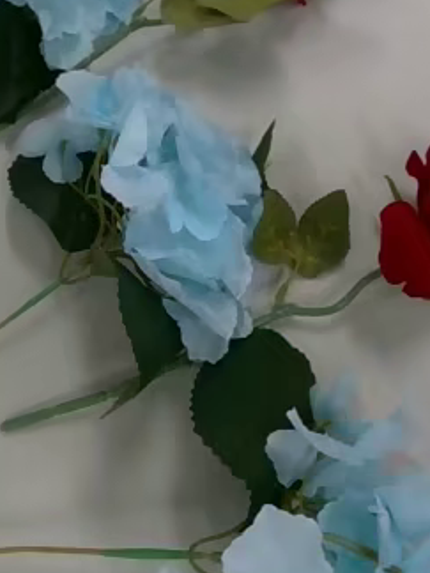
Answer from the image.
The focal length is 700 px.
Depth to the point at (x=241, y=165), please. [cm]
35.9 cm.
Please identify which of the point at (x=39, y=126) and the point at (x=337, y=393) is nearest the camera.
The point at (x=337, y=393).
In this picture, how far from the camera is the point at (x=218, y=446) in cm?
30.2 cm.
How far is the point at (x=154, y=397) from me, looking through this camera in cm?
38.0 cm.
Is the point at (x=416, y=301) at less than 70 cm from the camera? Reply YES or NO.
YES.
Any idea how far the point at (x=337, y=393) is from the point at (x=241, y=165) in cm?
12.2 cm.
